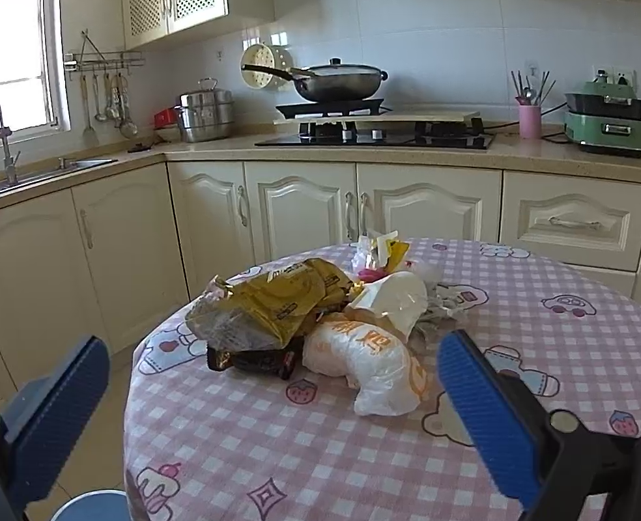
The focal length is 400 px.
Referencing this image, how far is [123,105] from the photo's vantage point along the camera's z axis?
1751mm

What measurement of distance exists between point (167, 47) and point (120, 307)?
139.1 centimetres

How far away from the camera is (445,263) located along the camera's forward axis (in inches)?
21.14

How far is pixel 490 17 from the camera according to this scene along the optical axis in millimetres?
1171

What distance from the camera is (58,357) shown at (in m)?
1.15

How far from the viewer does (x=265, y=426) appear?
283 mm

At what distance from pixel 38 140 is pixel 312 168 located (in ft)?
4.21

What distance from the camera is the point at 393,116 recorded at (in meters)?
1.09

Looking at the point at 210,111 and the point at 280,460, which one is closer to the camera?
the point at 280,460

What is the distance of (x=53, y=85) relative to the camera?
1.48m

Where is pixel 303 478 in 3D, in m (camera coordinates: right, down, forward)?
(-0.007, 0.144, 0.237)

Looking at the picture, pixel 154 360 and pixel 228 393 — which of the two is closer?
pixel 228 393

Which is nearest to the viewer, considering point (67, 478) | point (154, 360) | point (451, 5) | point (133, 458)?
point (133, 458)

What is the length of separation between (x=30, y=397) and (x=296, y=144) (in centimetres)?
120.2

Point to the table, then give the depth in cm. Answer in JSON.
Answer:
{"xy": [333, 491], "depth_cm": 22.6}

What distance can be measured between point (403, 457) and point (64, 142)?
189.9 cm

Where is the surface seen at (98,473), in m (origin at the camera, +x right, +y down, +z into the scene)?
(-0.620, 0.646, 0.926)

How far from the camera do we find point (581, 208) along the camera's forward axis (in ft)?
2.66
